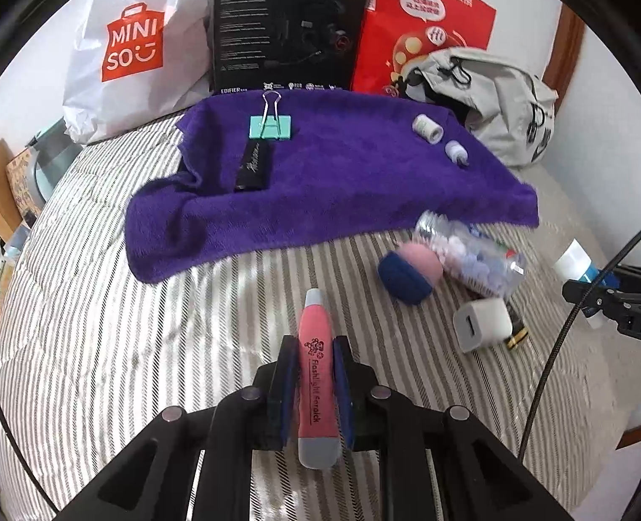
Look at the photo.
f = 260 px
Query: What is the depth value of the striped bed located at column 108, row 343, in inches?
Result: Roughly 4.4 inches.
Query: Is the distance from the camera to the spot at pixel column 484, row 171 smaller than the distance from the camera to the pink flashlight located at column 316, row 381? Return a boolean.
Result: False
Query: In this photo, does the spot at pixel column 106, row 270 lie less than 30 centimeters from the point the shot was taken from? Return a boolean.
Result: True
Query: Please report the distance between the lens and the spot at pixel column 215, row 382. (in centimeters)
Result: Roughly 11.3 centimeters.
